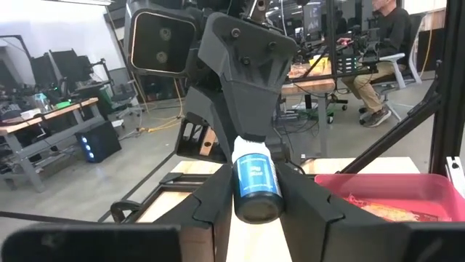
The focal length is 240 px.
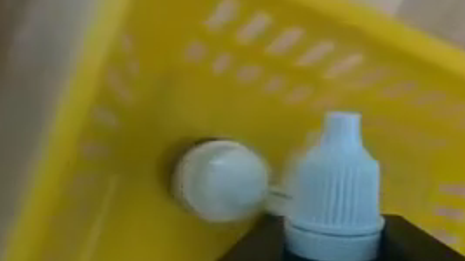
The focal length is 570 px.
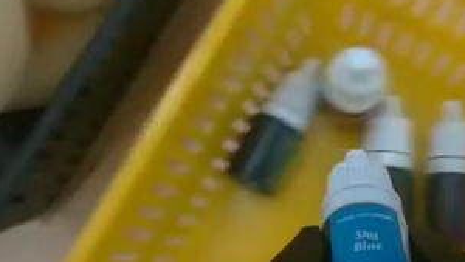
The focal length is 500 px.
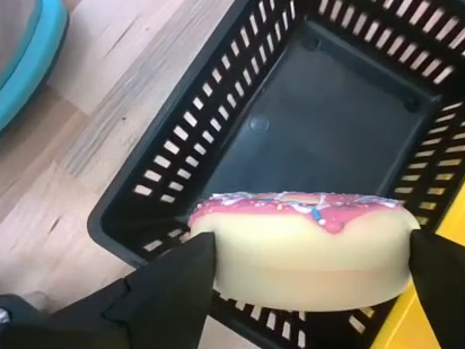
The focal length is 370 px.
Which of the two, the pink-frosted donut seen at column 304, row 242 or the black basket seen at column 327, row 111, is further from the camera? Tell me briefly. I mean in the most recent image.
The black basket.

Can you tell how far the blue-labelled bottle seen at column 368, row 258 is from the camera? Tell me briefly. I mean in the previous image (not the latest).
That's 9 centimeters.

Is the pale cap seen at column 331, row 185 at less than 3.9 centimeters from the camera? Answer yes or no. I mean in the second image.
no

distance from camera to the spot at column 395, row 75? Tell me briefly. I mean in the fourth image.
Looks like 19 centimeters.

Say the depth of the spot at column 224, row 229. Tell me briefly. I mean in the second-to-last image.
About 18 centimeters.

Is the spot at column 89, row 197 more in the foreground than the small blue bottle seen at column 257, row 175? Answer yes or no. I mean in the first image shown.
no

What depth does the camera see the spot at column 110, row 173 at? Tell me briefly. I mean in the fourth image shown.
Roughly 20 centimeters from the viewpoint.

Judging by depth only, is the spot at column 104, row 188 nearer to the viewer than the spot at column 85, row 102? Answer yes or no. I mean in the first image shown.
yes

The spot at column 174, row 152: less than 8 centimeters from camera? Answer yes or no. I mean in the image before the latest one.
no

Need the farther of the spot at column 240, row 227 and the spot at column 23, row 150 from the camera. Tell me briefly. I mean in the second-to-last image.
The spot at column 240, row 227.

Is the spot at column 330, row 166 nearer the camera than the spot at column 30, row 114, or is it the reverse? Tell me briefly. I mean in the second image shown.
That's the spot at column 330, row 166.

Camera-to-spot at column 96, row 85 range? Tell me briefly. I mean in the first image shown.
About 462 centimeters.

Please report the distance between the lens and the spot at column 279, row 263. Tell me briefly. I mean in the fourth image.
It's roughly 9 centimeters from the lens.

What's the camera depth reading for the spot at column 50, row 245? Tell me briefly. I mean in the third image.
19 centimeters or so.

